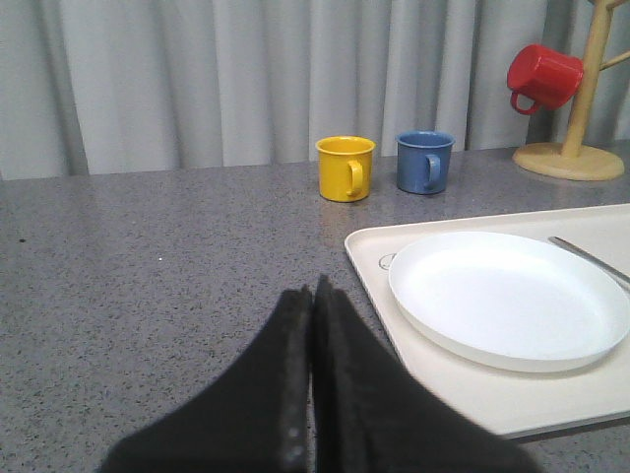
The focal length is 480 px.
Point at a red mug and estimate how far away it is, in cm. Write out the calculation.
Location: (543, 74)
Edges: (509, 71), (573, 94)
Span in the image = sqrt((573 - 509)^2 + (94 - 71)^2) = 68 px
True span: about 9.4 cm
Distance = focal length * true span / span in the image = 480 * 9.4 / 68 = 66.4 cm
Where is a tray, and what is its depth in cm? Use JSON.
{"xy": [515, 404], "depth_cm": 31.5}
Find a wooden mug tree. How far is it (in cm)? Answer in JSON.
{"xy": [569, 160], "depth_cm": 73.5}
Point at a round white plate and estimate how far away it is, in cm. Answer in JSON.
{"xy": [506, 301], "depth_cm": 41.9}
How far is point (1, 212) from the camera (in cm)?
61.7
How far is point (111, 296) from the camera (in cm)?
43.7
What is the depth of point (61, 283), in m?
0.459
